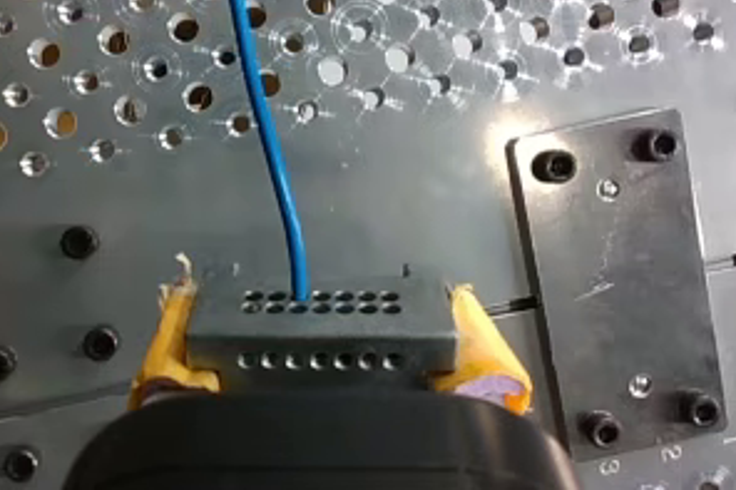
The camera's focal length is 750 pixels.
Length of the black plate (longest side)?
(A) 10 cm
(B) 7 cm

(A)

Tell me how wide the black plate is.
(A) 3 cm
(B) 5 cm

(B)

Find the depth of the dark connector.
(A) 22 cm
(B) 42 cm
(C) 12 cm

(C)

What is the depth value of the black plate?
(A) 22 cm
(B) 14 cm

(A)

